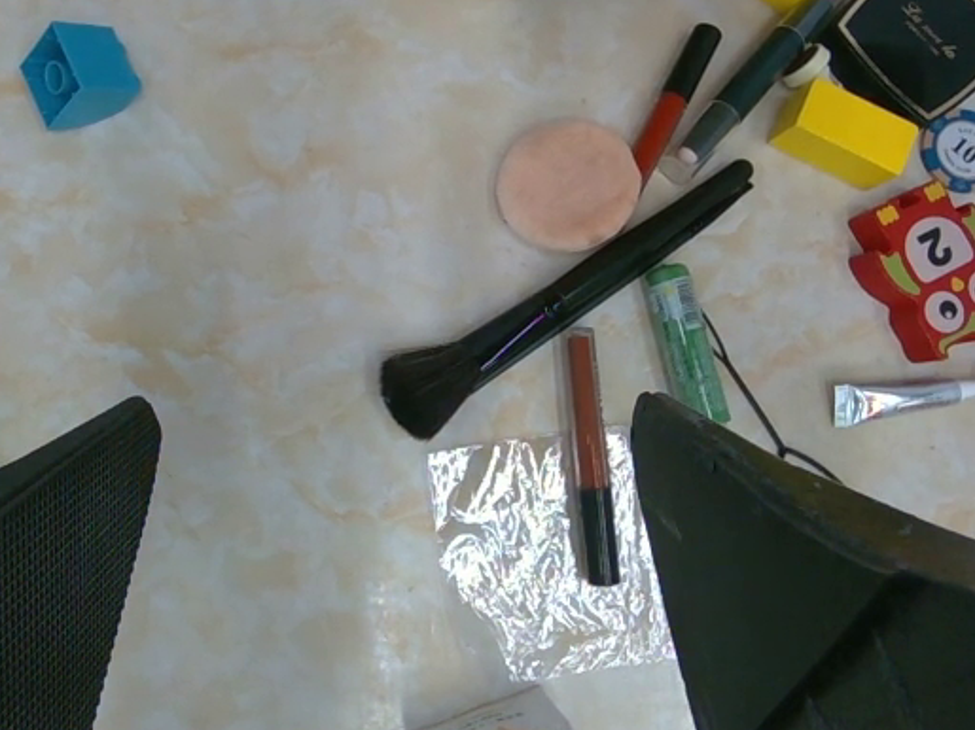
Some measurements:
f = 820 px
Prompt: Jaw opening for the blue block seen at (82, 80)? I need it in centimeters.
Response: 4.2

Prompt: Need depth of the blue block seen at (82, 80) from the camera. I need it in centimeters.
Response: 31.8

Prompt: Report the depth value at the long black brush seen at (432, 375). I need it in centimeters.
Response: 32.8

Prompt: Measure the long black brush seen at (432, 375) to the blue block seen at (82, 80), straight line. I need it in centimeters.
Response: 18.0

